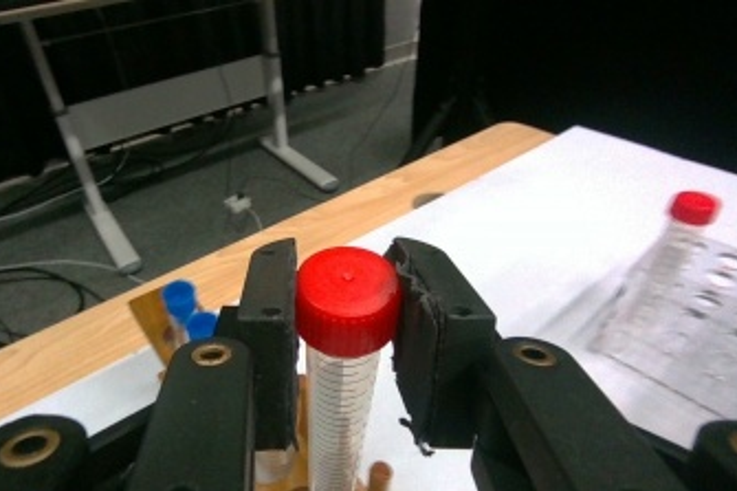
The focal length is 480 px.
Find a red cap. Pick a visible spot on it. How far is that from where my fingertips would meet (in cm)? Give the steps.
Where the fingertips would meet: at (339, 296), depth: about 11.4 cm
Red cap: at (346, 280), depth: about 8.6 cm
Ahead = object depth - fingertip depth = 8.6 - 11.4 = -2.8 cm
Right of the fingertips: about -0.1 cm
Down from the fingertips: about -0.5 cm
Total distance = sqrt(ahead^2 + right^2 + down^2) = sqrt((-2.8)^2 + (-0.1)^2 + (-0.5)^2) = 2.8 cm
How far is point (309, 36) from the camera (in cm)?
227.4
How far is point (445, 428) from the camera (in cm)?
7.9
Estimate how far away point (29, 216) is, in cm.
174.3
